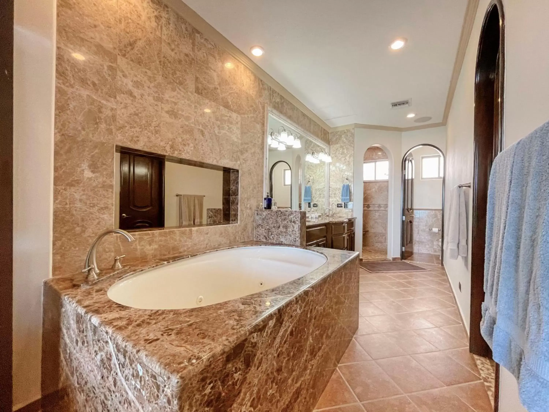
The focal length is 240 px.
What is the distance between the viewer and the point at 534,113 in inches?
32.1

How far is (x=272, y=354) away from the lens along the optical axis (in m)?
0.88

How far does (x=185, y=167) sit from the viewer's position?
2393mm

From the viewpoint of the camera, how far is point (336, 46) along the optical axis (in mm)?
2320

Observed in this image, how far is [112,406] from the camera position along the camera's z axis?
77 cm

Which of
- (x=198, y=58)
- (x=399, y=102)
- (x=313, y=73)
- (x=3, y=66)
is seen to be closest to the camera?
(x=3, y=66)

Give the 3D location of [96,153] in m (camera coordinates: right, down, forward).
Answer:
(-1.08, -0.32, 1.45)

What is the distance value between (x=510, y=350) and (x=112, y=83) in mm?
2208

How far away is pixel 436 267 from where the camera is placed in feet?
13.7

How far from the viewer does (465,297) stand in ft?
6.91

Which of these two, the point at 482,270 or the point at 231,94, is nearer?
the point at 482,270

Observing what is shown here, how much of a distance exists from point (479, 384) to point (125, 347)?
1.98m

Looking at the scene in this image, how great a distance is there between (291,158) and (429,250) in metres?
4.11

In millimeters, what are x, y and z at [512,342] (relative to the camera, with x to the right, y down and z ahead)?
(621, 357, 621)

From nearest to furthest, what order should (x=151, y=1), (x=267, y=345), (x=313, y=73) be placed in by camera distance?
(x=267, y=345), (x=151, y=1), (x=313, y=73)

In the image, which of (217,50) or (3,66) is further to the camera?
(217,50)

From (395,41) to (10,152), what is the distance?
295 centimetres

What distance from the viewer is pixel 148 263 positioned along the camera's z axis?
5.16ft

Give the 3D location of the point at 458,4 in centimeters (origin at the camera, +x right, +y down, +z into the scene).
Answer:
(141, -155, 183)

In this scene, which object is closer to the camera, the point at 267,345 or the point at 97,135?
the point at 267,345

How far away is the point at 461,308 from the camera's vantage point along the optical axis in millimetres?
2299

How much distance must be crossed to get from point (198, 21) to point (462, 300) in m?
3.45

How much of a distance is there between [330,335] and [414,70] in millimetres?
2924
